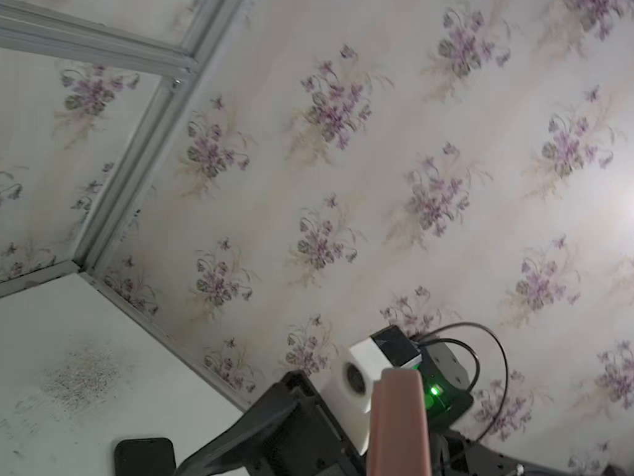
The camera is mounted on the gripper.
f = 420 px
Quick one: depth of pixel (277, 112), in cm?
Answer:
74.2 cm
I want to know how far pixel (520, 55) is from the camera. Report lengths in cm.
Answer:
60.8 cm
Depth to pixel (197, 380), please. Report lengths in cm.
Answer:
78.6 cm
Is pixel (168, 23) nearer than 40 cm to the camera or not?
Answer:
No
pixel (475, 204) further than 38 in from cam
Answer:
No
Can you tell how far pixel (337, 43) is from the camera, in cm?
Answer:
69.0 cm
